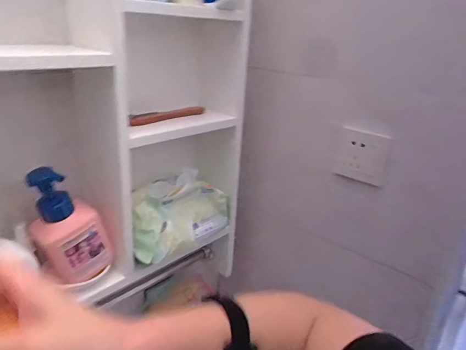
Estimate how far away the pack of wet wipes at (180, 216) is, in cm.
66.7
